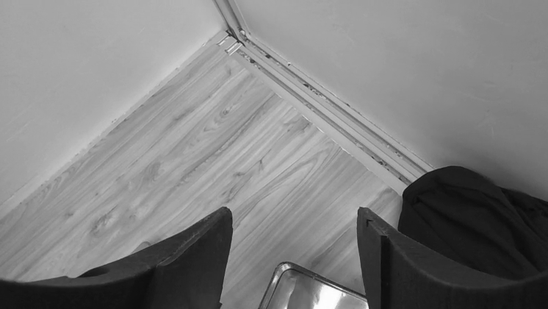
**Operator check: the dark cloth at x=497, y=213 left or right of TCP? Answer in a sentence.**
To center on the dark cloth at x=497, y=213, the arm must translate right.

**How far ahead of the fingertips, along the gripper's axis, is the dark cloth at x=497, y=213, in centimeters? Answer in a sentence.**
Projected onto the approach axis, the distance from the fingertips to the dark cloth at x=497, y=213 comes to 9.0 cm.

